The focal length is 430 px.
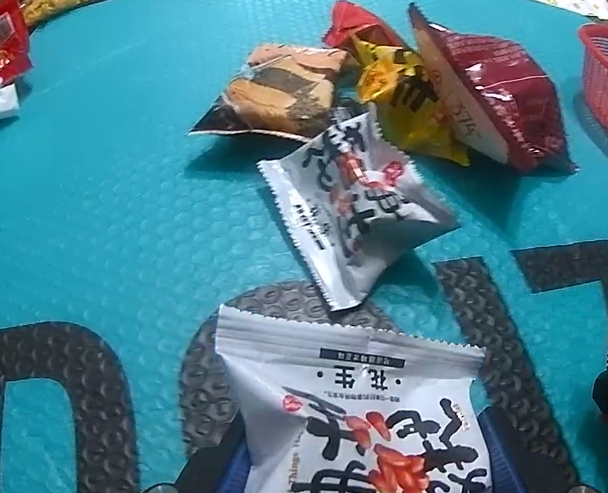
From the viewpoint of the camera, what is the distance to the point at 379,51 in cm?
21.0

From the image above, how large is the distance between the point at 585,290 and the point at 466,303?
64 mm

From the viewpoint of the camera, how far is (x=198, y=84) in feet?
0.805

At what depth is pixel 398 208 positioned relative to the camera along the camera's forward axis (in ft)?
0.485

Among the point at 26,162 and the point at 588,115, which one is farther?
the point at 588,115

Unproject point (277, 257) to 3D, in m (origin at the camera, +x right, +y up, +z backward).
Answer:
(-0.010, -0.004, -0.168)

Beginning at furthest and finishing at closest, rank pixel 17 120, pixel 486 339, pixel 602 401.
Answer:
pixel 17 120, pixel 486 339, pixel 602 401

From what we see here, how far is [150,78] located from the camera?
0.251 metres

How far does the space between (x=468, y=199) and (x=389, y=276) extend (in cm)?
6.5

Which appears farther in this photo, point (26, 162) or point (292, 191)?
point (26, 162)

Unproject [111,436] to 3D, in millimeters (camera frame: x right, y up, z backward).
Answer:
(-65, -59, -120)

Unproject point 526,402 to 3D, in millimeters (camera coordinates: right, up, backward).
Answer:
(78, -55, -131)

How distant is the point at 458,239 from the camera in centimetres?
17.8

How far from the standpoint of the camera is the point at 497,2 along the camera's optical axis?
374 mm

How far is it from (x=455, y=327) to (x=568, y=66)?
32.5 cm

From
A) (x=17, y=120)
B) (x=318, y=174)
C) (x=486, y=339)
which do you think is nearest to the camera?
(x=486, y=339)

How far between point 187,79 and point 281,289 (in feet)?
0.539

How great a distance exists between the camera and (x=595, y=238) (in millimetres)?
186

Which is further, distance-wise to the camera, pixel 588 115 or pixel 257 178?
pixel 588 115

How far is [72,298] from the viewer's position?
0.498 feet

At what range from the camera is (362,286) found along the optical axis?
0.499 ft

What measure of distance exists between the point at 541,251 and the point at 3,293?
239mm

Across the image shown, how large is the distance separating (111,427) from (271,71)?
0.185 m
